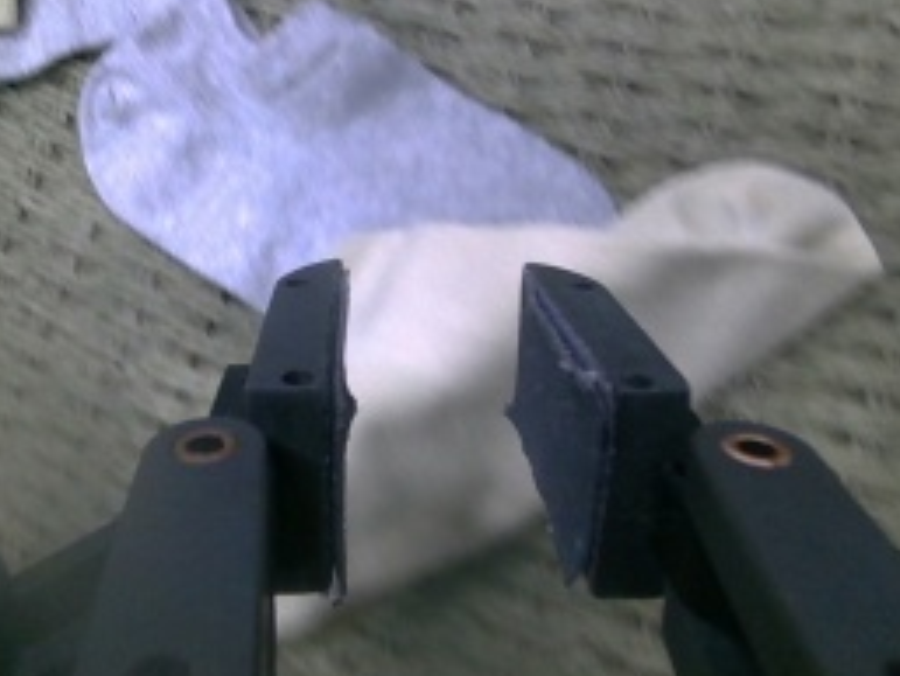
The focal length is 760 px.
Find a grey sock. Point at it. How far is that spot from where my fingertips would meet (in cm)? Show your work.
Where the fingertips would meet: pixel (426, 321), depth ~ 11.2 cm
Grey sock: pixel (281, 141), depth ~ 20.8 cm
Forward = object depth - fingertip depth = 20.8 - 11.2 = 9.6 cm
Right of the fingertips ~ -3.2 cm
Down from the fingertips ~ -4.3 cm
Distance = sqrt(forward**2 + right**2 + down**2) = sqrt(9.6**2 + (-3.2)**2 + (-4.3)**2) = 11.0 cm
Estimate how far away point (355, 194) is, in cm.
20.0
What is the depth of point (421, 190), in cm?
19.7
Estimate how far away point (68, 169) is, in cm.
22.6
